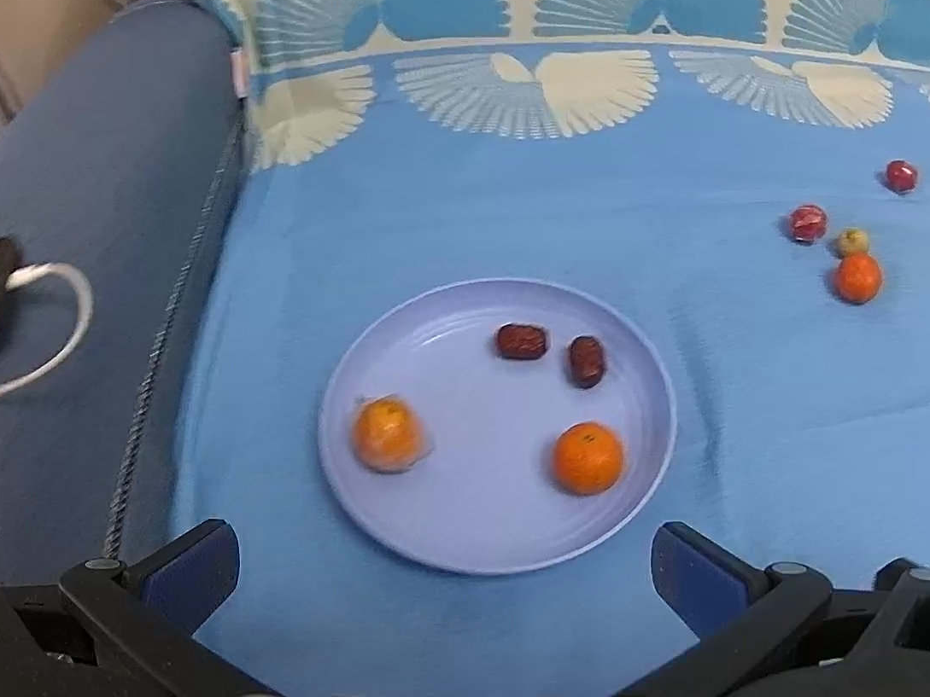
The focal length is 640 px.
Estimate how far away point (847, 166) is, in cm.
49.3
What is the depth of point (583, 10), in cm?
60.0
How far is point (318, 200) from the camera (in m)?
0.542
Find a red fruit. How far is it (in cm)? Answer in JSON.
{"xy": [807, 224], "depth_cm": 42.9}
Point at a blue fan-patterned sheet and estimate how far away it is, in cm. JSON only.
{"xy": [631, 155], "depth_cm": 53.0}
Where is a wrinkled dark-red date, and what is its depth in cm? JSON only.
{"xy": [584, 355], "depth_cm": 37.9}
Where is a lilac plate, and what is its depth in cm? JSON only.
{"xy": [479, 505], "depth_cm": 34.3}
